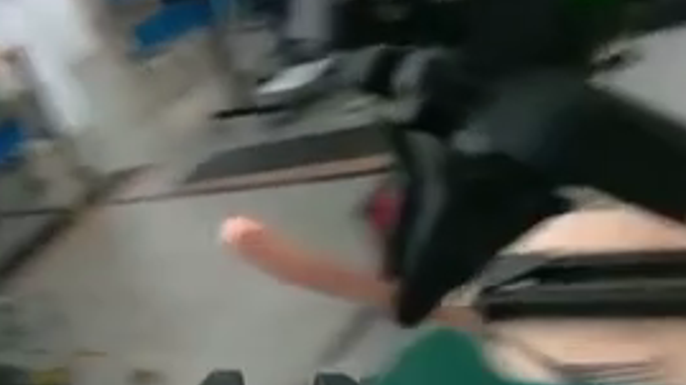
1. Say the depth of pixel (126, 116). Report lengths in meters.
about 5.658 m
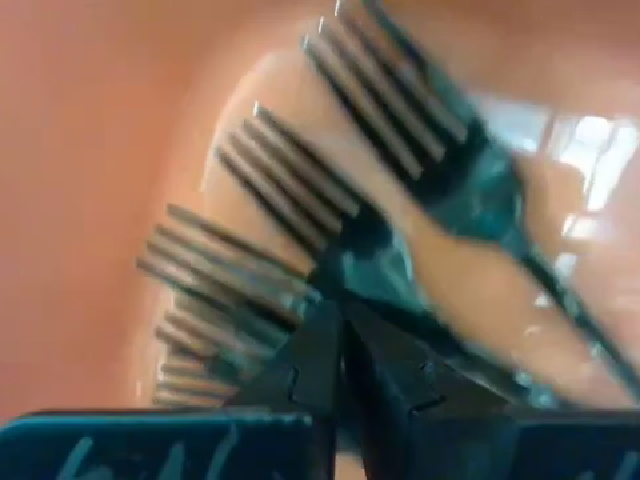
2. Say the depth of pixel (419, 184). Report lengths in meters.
about 0.112 m
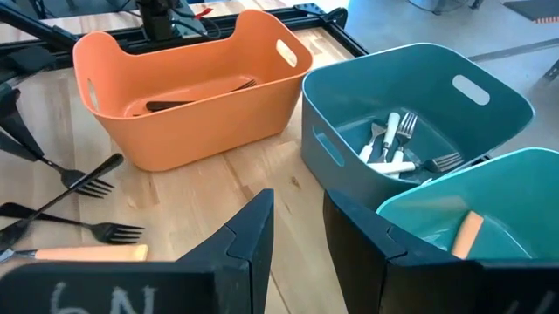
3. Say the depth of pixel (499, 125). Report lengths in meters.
about 0.386 m
